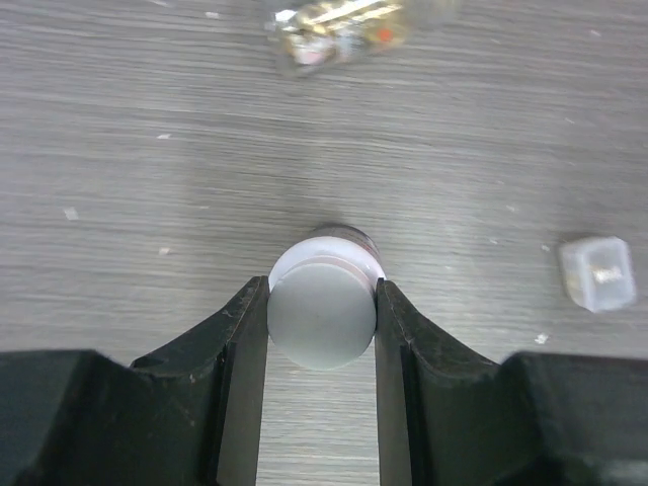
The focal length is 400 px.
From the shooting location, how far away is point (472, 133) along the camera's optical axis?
23.5 centimetres

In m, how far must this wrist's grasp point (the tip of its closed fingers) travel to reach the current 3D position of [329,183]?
0.098

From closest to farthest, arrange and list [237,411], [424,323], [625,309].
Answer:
[237,411] < [424,323] < [625,309]

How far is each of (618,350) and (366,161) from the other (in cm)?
20.5

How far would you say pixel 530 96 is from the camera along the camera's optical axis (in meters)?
0.235

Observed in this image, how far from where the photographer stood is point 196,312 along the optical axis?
0.233 metres

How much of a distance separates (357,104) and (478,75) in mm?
74

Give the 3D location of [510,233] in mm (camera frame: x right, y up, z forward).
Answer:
(114, 7, 243)

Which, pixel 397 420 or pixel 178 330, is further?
pixel 178 330

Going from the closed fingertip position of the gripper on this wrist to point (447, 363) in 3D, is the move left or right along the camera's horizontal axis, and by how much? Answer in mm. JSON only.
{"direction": "right", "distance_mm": 25}

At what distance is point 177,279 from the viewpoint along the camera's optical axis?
0.758 feet

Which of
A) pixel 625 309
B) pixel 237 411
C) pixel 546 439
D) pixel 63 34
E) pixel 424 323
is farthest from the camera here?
pixel 625 309

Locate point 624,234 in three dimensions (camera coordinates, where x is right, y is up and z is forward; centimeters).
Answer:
(18.9, 0.6, 24.8)

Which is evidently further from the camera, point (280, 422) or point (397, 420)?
point (280, 422)

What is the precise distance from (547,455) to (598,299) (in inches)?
9.19

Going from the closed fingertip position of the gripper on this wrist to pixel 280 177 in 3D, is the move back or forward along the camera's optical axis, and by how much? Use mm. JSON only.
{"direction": "forward", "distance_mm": 80}

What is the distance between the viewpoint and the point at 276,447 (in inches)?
9.64

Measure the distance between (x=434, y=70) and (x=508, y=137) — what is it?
6.0 centimetres

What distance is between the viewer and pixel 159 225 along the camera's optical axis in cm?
22.7

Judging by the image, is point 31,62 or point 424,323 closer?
point 424,323

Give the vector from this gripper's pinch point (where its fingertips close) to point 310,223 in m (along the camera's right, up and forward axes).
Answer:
(-0.006, 0.029, 0.084)

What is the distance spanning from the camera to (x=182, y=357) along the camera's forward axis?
0.249 feet

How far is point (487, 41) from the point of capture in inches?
9.08

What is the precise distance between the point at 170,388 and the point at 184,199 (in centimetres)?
19.6

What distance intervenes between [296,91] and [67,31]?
0.420ft

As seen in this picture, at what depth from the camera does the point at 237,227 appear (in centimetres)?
23.1

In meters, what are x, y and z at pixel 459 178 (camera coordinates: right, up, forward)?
(0.081, 0.039, 0.237)
